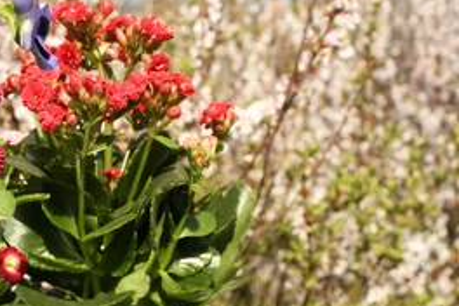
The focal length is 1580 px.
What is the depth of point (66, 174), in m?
1.040
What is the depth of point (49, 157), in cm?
104.7
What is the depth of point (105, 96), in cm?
95.3
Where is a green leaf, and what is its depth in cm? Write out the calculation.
Location: (70, 303)
Endpoints: (19, 298), (127, 301)
Apparent size = √((127 − 19)² + (301 − 298)²) = 108 px
Physical size ≈ 6.9 cm
Distance from the camera = focal length × physical size / apparent size = 1580 × 6.9 / 108 = 100.9 cm
